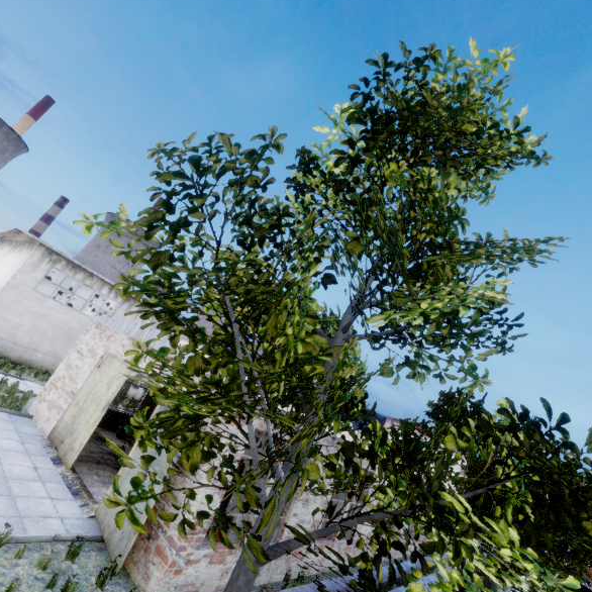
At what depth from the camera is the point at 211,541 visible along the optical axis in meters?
2.71

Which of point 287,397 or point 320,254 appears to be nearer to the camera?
point 287,397

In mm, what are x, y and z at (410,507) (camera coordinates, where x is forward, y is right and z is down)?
(2988, 1064, 1944)

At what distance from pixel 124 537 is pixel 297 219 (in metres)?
8.97

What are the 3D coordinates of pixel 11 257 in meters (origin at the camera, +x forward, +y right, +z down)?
(25.74, -22.20, -3.11)

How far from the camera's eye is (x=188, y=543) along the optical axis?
8.12 m

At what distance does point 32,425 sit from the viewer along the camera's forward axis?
1429cm

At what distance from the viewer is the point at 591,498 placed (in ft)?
8.48

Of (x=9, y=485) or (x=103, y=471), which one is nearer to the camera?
(x=9, y=485)

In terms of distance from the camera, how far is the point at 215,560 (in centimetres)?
888

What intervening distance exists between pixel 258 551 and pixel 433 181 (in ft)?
15.2

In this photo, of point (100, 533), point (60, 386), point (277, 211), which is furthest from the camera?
point (60, 386)

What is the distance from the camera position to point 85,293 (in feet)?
130

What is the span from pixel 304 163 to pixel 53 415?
15.5 meters

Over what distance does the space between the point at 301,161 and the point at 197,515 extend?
511cm

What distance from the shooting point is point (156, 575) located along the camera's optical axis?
7839 mm

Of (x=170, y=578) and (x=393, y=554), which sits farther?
(x=393, y=554)

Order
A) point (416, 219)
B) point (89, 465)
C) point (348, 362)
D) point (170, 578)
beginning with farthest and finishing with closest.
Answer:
1. point (89, 465)
2. point (170, 578)
3. point (348, 362)
4. point (416, 219)

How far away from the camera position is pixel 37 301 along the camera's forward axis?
23.3 m

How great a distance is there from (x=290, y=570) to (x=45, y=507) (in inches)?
322

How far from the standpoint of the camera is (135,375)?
2928 cm

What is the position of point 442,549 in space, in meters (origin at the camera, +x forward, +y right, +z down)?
(2.63, 1.20, 2.05)

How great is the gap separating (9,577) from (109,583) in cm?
202
